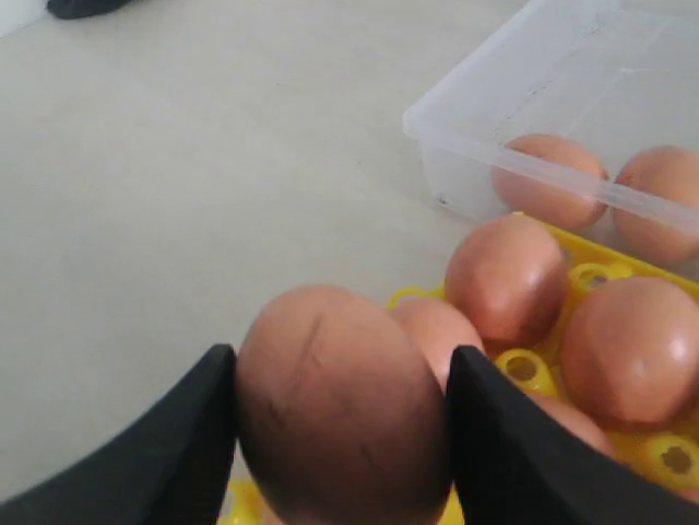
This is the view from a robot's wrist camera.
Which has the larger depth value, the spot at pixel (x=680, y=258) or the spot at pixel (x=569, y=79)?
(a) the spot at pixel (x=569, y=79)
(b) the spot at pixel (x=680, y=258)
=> a
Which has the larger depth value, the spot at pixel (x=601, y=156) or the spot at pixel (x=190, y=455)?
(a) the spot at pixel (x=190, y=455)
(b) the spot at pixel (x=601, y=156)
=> b
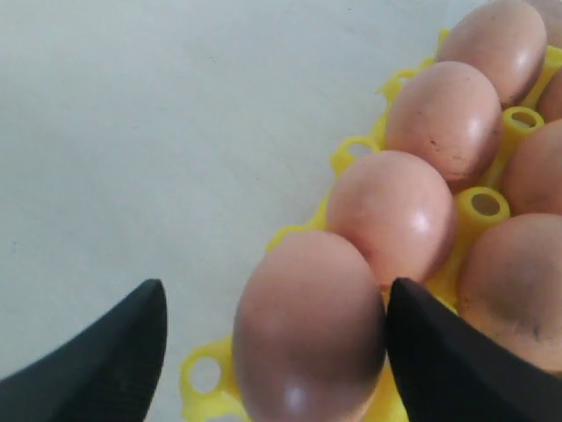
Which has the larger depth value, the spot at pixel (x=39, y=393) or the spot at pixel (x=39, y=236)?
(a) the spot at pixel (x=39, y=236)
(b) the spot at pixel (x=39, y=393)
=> a
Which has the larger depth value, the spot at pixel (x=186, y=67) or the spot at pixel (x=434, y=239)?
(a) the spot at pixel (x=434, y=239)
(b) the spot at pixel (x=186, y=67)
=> b
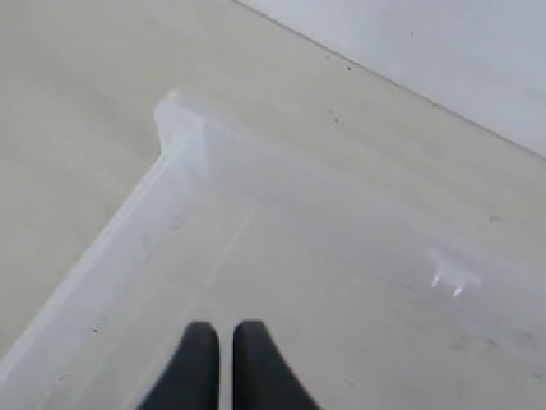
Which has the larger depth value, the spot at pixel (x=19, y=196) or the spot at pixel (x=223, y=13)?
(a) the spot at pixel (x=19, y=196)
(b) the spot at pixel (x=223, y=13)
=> b
